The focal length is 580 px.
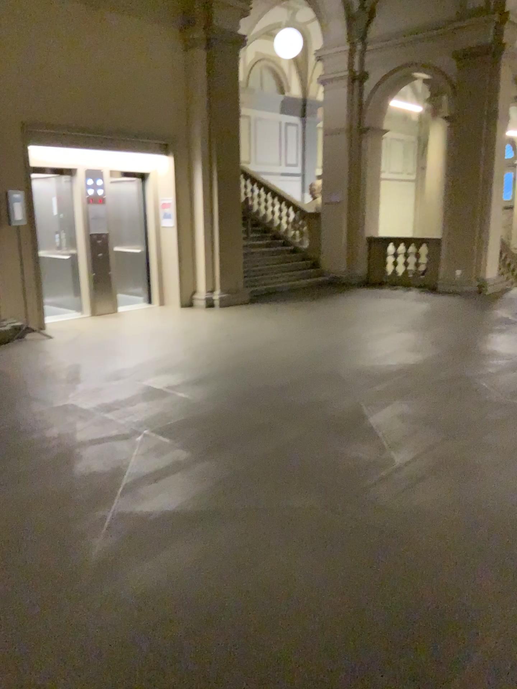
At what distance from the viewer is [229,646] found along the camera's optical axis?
2.08m

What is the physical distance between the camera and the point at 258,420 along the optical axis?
4.36 m

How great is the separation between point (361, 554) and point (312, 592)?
0.36 metres

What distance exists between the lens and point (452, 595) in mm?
2348

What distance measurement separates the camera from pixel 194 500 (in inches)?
124

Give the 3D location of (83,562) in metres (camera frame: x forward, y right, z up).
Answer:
(2.59, -0.78, -1.02)

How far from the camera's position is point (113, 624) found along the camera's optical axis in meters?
2.20

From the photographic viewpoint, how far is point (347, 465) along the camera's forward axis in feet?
11.7

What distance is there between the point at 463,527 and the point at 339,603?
2.89 ft

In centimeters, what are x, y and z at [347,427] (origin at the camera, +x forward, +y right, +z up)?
(417, 65, -66)

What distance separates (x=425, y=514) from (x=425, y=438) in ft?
3.41

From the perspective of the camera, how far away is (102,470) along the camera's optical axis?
351 centimetres

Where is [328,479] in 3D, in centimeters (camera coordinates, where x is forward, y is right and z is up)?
(339, 42, -84)

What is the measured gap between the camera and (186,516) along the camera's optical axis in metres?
2.99

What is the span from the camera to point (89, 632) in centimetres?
216

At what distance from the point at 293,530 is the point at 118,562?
0.85 meters
